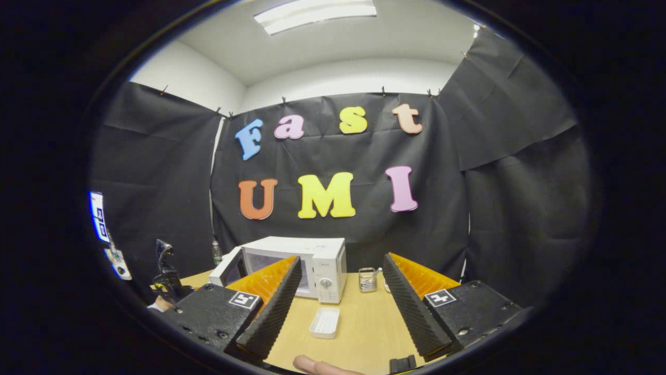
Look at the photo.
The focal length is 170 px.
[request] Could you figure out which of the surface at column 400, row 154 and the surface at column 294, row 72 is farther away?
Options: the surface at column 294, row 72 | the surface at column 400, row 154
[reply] the surface at column 294, row 72
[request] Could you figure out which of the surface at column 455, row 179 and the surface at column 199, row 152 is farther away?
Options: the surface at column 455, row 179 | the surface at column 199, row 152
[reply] the surface at column 199, row 152
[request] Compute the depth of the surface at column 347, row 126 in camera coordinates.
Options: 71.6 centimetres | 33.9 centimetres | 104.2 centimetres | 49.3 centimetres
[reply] 104.2 centimetres
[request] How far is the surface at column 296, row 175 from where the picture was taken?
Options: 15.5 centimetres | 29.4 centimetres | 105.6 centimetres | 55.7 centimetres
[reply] 105.6 centimetres
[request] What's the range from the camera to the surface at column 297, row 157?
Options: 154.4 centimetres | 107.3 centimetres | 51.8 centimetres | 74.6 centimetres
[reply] 107.3 centimetres
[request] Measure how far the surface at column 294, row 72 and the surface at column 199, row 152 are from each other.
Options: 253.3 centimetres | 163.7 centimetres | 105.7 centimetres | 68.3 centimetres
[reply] 163.7 centimetres
